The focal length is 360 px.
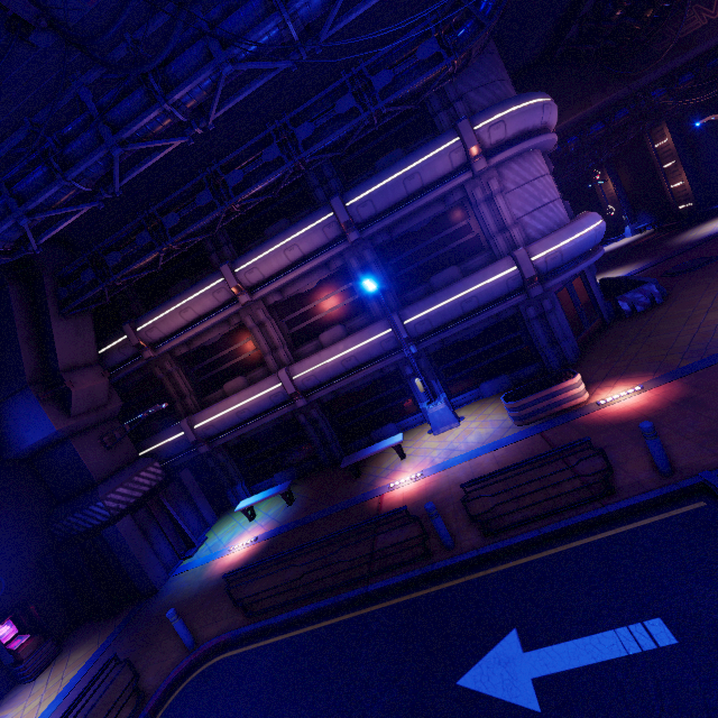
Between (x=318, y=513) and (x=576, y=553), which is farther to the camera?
(x=318, y=513)

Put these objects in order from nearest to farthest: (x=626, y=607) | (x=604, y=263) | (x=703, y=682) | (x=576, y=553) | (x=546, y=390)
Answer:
(x=703, y=682) < (x=626, y=607) < (x=576, y=553) < (x=546, y=390) < (x=604, y=263)

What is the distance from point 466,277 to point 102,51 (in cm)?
1131

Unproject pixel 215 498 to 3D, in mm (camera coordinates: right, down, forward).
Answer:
(-6948, 6784, 17438)

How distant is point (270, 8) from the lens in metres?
5.84

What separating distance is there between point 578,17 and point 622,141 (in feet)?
29.4

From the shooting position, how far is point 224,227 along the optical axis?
14.7 m

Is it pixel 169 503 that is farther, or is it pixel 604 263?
pixel 604 263

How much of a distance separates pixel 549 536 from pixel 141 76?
438 inches

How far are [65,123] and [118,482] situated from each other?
1157cm

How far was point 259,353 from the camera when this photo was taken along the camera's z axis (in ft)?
51.6

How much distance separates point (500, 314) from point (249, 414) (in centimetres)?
1091

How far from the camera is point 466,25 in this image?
9.48m

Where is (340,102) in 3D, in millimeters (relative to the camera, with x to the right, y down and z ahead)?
(-516, -7141, 10000)

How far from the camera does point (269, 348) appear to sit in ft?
49.8

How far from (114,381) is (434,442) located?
14809 millimetres

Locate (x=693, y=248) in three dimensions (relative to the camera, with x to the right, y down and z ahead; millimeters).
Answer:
(18627, -6147, 19969)

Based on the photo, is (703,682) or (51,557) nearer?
(703,682)

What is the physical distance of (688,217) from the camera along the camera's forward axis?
2786cm

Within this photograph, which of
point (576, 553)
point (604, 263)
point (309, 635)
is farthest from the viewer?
point (604, 263)

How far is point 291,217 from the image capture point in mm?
14297

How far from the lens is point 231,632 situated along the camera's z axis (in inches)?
335

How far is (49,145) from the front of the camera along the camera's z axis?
719 centimetres
